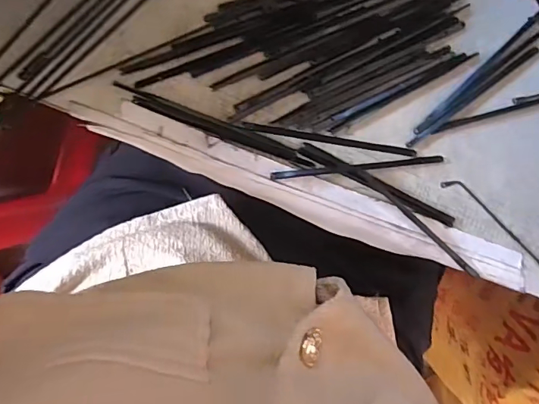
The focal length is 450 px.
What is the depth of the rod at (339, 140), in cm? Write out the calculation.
Endpoints: (242, 125), (416, 154)
Actual size: about 9.8 cm
Size in the image = sqrt((416 - 242)^2 + (154 - 125)^2) = 176 px
Distance from the camera = focal length * actual size / size in the image = 450 * 9.8 / 176 = 25.1 cm
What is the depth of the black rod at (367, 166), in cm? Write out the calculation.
Endpoints: (270, 176), (444, 159)
Actual size: about 9.7 cm
Size in the image = sqrt((444 - 270)^2 + (176 - 159)^2) = 175 px
Distance from the camera = focal length * actual size / size in the image = 450 * 9.7 / 175 = 24.9 cm
